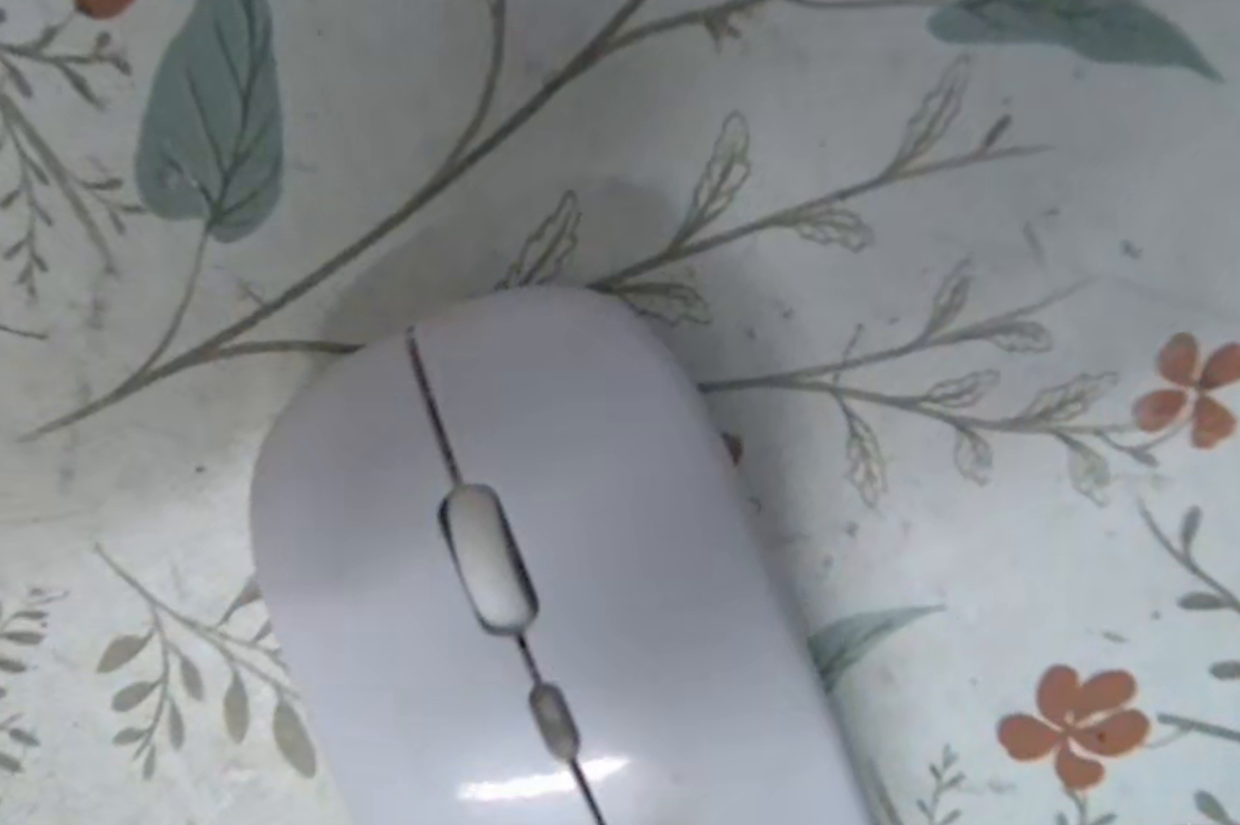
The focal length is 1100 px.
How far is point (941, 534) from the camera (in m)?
0.148
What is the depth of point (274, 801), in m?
0.156
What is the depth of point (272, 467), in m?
0.130
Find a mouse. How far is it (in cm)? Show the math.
Pixel: (577, 732)
Endpoints: (348, 808), (797, 622)
Span in the image = √((797 − 348)² + (808 − 622)²) = 486 px
Real span ≈ 5.8 cm
Distance = focal length × real span ÷ span in the image = 1100 × 5.8 ÷ 486 = 13.1 cm
